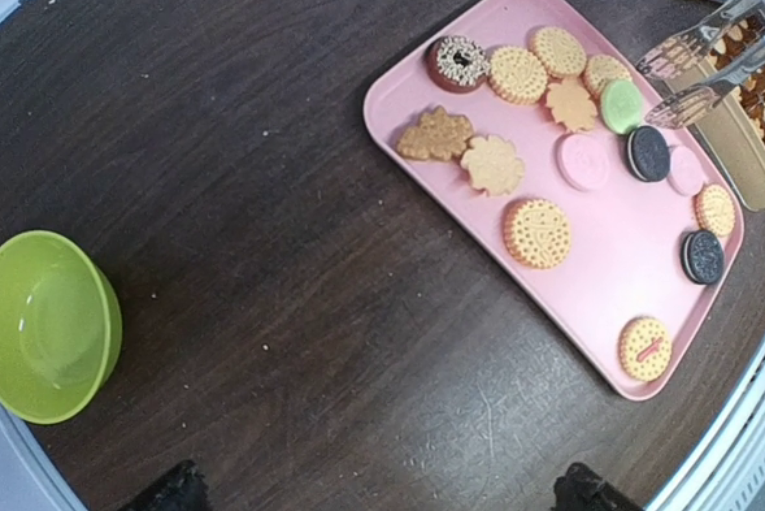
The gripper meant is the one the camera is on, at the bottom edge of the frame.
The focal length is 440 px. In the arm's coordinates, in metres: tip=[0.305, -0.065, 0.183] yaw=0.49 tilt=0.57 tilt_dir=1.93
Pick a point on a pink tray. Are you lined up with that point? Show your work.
Pink tray: at (621, 273)
Where the gripper would land: (357, 390)
Error right in the image ≈ 0.195 m
Error up in the image ≈ 0.076 m
Image right, in the arm's axes = (cos(yaw), sin(yaw)) = (cos(0.49), sin(0.49)) = (0.882, 0.471)
Image up, in the arm's axes = (-sin(yaw), cos(yaw)) = (-0.471, 0.882)
Move = error right * image right + error up * image up = 0.195 * (0.882, 0.471) + 0.076 * (-0.471, 0.882) = (0.136, 0.159) m
Target = tip + move = (0.305, -0.065) + (0.136, 0.159) = (0.441, 0.094) m
Length of the move = sqrt(0.136^2 + 0.159^2) = 0.209 m
Lined up (within 0.02 m)? 0.209 >= 0.02, so no
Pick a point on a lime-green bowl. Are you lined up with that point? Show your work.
Lime-green bowl: at (44, 311)
Where the gripper would land: (357, 390)
Error right in the image ≈ -0.215 m
Error up in the image ≈ 0.042 m
Image right, in the arm's axes = (cos(yaw), sin(yaw)) = (cos(0.49), sin(0.49)) = (0.882, 0.471)
Image up, in the arm's axes = (-sin(yaw), cos(yaw)) = (-0.471, 0.882)
Move = error right * image right + error up * image up = -0.215 * (0.882, 0.471) + 0.042 * (-0.471, 0.882) = (-0.209, -0.064) m
Target = tip + move = (0.305, -0.065) + (-0.209, -0.064) = (0.096, -0.129) m
Length of the move = sqrt((-0.209)^2 + (-0.064)^2) = 0.219 m
Lined up (within 0.02 m)? 0.219 >= 0.02, so no
